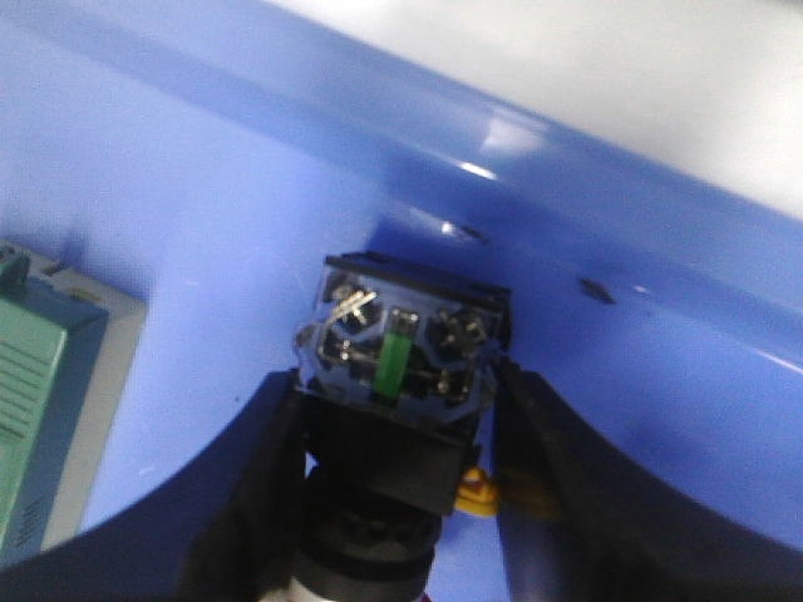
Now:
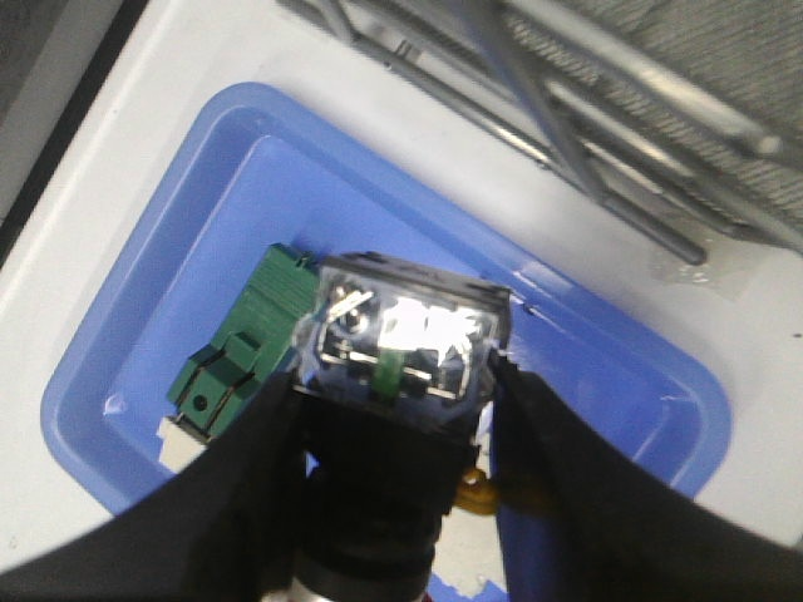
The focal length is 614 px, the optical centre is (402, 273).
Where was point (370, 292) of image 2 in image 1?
moved
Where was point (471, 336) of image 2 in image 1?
moved
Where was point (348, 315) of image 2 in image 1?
moved
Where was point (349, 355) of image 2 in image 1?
moved
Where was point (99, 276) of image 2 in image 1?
out of view
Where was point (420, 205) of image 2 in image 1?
[262, 38]
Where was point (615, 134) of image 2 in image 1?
out of view
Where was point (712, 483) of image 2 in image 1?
out of view
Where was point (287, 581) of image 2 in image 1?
on the gripper
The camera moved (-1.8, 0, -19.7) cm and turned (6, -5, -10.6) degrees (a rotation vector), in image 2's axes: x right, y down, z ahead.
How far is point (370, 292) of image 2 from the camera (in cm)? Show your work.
In image 1: it moved, so can't triangulate
Depth: about 11.3 cm
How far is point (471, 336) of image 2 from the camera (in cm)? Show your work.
In image 1: it moved, so can't triangulate
Depth: about 10.9 cm
